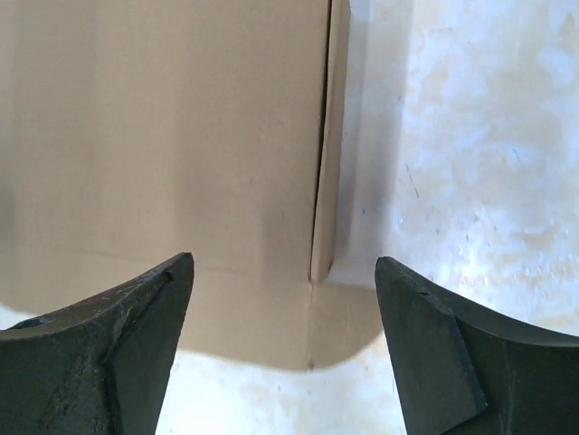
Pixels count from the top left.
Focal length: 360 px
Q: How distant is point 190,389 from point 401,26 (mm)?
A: 331 millimeters
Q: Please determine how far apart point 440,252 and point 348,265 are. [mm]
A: 64 millimeters
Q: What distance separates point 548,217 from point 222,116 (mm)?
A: 217 millimeters
